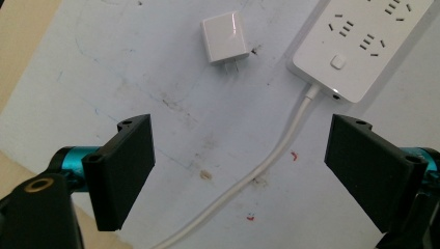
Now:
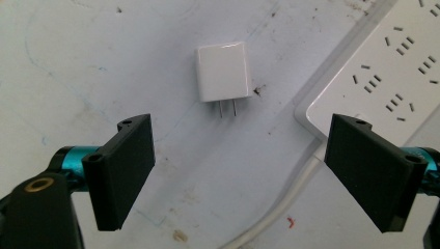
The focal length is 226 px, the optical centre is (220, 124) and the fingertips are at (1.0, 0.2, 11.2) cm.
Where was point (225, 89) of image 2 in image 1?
[226, 50]
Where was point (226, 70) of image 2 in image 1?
[226, 34]
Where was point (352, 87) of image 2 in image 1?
[329, 34]
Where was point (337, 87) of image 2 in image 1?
[317, 35]
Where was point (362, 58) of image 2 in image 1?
[335, 9]
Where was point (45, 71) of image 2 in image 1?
[91, 58]
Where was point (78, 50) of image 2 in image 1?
[113, 38]
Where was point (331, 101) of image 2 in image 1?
[313, 47]
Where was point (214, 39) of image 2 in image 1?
[215, 14]
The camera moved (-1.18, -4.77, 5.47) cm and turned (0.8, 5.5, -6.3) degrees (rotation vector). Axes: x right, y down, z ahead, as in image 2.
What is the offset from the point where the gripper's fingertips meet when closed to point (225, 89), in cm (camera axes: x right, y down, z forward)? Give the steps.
Same point in image 1: (226, 50)
Lens distortion: small
Without the rotation = (226, 50) rotated by (-0.8, -5.5, 6.3) degrees = (212, 53)
Shift in y = 53 - 89 = -36 px
Pixels from centre = 53 - 124 = -71 px
Depth = (focal length · move down - pixels from centre · move ahead) / shift = (226 · (-4.77) - (-71) · 5.47) / (-36) = (-1078.02 - (-388.37)) / (-36) = -689.65 / (-36) = 19.2 cm
Right of the camera = (x - centre x) · depth / focal length = (225 - 220) · 19.2 / 226 = 0.4 cm
Down from the camera = (y - centre y) · depth / focal length = (89 - 124) · 19.2 / 226 = -3.0 cm
From the fingertips = (right, down, depth) - fingertips = (0.4, -3.0, 19.2) - (1.0, 0.2, 11.2) = (-0.6, -3.2, 8.0) cm
Between the fingers? no
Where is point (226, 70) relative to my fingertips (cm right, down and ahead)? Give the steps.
Same point in image 1: (226, 34)
Lens distortion: small
Without the rotation = (226, 34) rotated by (-0.8, -5.5, 6.3) degrees = (214, 38)
Shift in y = 38 - 70 = -32 px
Pixels from centre = 38 - 124 = -86 px
Depth = (focal length · move down - pixels from centre · move ahead) / shift = (226 · (-4.77) - (-86) · 5.47) / (-32) = (-1078.02 - (-470.42)) / (-32) = -607.6 / (-32) = 19.0 cm
Right of the camera = (x - centre x) · depth / focal length = (226 - 220) · 19.0 / 226 = 0.5 cm
Down from the camera = (y - centre y) · depth / focal length = (70 - 124) · 19.0 / 226 = -4.5 cm
From the fingertips = (right, down, depth) - fingertips = (0.5, -4.5, 19.0) - (1.0, 0.2, 11.2) = (-0.5, -4.7, 7.8) cm
Between the fingers? no
